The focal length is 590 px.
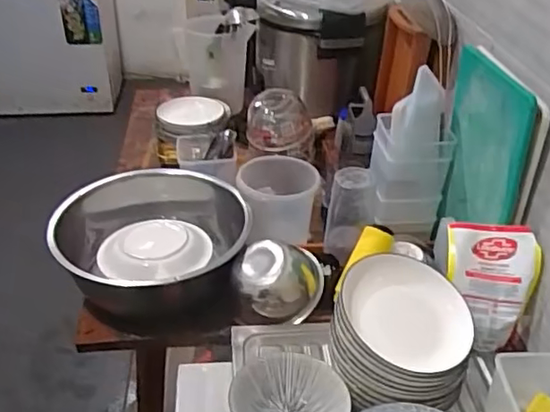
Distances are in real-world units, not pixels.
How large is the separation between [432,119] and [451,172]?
0.453 ft

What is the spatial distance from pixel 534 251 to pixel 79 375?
1458mm

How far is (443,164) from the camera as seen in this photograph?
117.3cm

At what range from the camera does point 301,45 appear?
1.56 m

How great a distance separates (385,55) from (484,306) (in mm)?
729

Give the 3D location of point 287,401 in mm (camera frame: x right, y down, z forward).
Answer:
(18, 290, 863)

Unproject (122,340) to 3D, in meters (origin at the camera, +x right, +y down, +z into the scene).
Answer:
(-0.278, 0.245, 1.051)

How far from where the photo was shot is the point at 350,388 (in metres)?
0.86

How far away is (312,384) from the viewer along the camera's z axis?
34.20 inches

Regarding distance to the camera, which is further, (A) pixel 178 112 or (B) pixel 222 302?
(A) pixel 178 112

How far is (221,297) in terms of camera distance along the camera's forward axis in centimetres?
104.9

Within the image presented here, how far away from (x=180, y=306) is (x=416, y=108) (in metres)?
0.58

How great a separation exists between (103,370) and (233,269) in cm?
103.6

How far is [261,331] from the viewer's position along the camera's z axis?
1.03m

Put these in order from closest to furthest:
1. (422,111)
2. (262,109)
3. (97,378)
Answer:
1. (422,111)
2. (262,109)
3. (97,378)

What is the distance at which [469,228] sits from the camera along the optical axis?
1.01 metres

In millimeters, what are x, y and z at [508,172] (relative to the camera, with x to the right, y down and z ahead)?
(393, -57, 1014)

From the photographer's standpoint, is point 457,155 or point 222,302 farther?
point 457,155

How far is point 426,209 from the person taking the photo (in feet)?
4.01

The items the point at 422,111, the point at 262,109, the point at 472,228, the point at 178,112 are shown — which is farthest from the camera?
the point at 178,112

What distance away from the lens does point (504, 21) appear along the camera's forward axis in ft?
3.49

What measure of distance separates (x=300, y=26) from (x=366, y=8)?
17.1 cm
